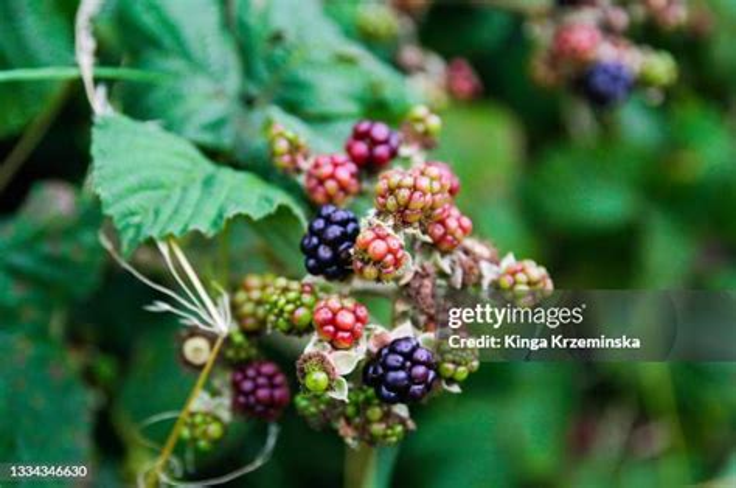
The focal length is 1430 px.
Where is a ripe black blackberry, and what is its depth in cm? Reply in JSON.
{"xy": [401, 372], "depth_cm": 30.6}
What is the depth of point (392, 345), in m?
0.311
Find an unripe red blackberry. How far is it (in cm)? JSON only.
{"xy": [412, 195], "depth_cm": 30.7}
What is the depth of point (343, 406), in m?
0.324
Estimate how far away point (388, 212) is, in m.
0.309
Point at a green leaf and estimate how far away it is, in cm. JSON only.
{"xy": [171, 184], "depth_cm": 33.8}
